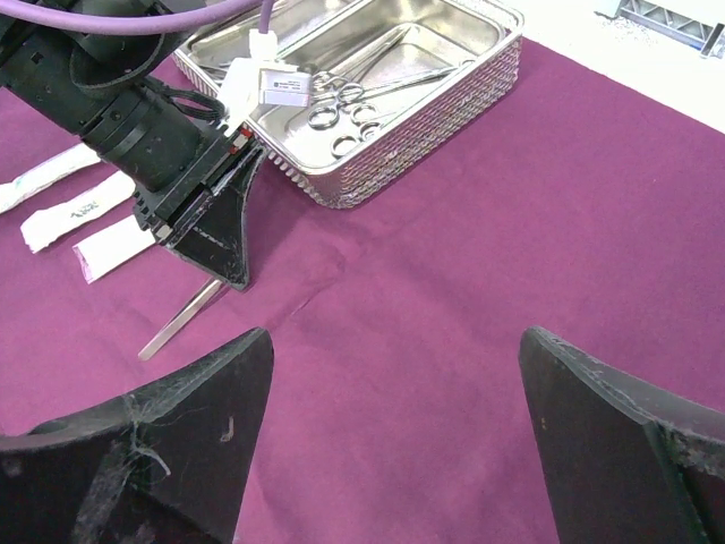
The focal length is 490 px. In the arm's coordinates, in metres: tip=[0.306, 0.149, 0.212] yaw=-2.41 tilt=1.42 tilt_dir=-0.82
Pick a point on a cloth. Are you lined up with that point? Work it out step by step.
Cloth: pixel (591, 221)
Spot straight below the gripper: (438, 462)
Error right in the picture ≈ 0.133 m
Error up in the picture ≈ 0.181 m
Picture right, in the arm's axes = (cos(yaw), sin(yaw)) = (cos(-2.41), sin(-2.41)) = (-0.744, -0.668)
Picture up, in the arm's axes = (-sin(yaw), cos(yaw)) = (0.668, -0.744)
Move = error right * picture right + error up * picture up = 0.133 * (-0.744, -0.668) + 0.181 * (0.668, -0.744) = (0.022, -0.224) m
Goal = tip + move = (0.306, 0.149) + (0.022, -0.224) = (0.328, -0.075) m
Distance to move = sqrt(0.022^2 + (-0.224)^2) = 0.225 m
Lined up (within 0.02 m)? 0.225 >= 0.02, so no
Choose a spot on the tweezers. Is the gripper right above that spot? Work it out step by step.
Tweezers: pixel (211, 288)
Spot straight below the gripper: (438, 462)
Error right in the picture ≈ -0.183 m
Error up in the picture ≈ 0.142 m
Picture right, in the arm's axes = (cos(yaw), sin(yaw)) = (cos(-2.41), sin(-2.41)) = (-0.744, -0.668)
Picture up, in the arm's axes = (-sin(yaw), cos(yaw)) = (0.668, -0.744)
Move = error right * picture right + error up * picture up = -0.183 * (-0.744, -0.668) + 0.142 * (0.668, -0.744) = (0.231, 0.017) m
Goal = tip + move = (0.306, 0.149) + (0.231, 0.017) = (0.537, 0.166) m
Distance to move = sqrt(0.231^2 + 0.017^2) = 0.232 m
Lined up (within 0.02 m)? 0.232 >= 0.02, so no
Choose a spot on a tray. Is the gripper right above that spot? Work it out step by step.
Tray: pixel (461, 33)
Spot straight below the gripper: (438, 462)
Error right in the picture ≈ 0.046 m
Error up in the picture ≈ 0.413 m
Picture right, in the arm's axes = (cos(yaw), sin(yaw)) = (cos(-2.41), sin(-2.41)) = (-0.744, -0.668)
Picture up, in the arm's axes = (-sin(yaw), cos(yaw)) = (0.668, -0.744)
Move = error right * picture right + error up * picture up = 0.046 * (-0.744, -0.668) + 0.413 * (0.668, -0.744) = (0.242, -0.338) m
Goal = tip + move = (0.306, 0.149) + (0.242, -0.338) = (0.548, -0.189) m
Distance to move = sqrt(0.242^2 + (-0.338)^2) = 0.416 m
Lined up (within 0.02 m)? 0.416 >= 0.02, so no
